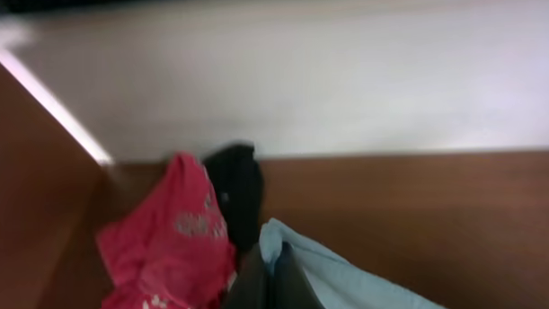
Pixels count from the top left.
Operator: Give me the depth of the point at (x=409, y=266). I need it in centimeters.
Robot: around 54.9 cm
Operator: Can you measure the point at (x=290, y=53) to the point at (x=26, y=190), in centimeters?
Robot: around 58.6 cm
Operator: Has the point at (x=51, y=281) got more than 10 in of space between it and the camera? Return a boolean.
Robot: true
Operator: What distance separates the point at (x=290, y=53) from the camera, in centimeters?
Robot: around 52.2 cm
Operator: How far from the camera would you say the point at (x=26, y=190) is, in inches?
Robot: around 22.7 in
